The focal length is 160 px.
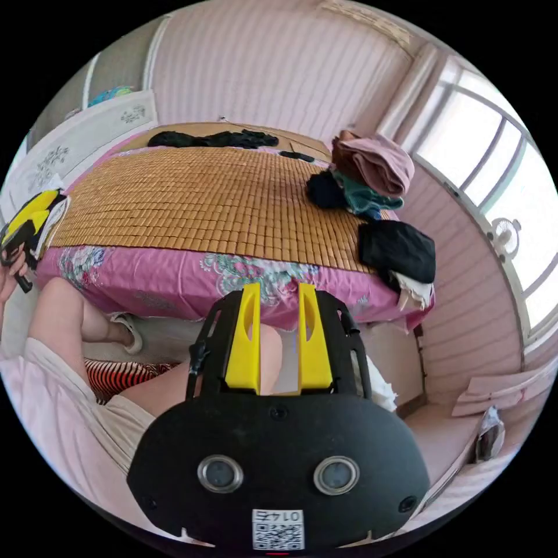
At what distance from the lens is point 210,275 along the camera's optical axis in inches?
14.47

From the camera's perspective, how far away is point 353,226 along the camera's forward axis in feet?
1.953

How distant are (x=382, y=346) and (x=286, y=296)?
3.820 feet

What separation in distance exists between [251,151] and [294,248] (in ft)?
2.626

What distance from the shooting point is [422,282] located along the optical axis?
1.547 feet

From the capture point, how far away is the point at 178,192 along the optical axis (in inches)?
18.86

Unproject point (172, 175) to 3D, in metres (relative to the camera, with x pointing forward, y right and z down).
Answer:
(0.524, -0.465, -0.475)

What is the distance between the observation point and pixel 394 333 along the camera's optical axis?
1182 millimetres

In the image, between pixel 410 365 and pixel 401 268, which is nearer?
pixel 401 268

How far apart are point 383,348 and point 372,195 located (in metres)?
1.152

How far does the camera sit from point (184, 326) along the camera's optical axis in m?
0.759

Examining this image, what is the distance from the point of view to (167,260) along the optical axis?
0.349 meters

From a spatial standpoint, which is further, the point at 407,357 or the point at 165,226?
the point at 407,357

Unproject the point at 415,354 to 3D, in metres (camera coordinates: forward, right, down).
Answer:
(1.131, 1.302, 0.673)

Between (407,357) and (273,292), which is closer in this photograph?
(273,292)

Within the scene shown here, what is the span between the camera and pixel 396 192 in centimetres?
40.4

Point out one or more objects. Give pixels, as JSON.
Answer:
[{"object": "shirt", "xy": [212, 139]}]

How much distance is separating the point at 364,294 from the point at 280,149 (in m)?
1.095
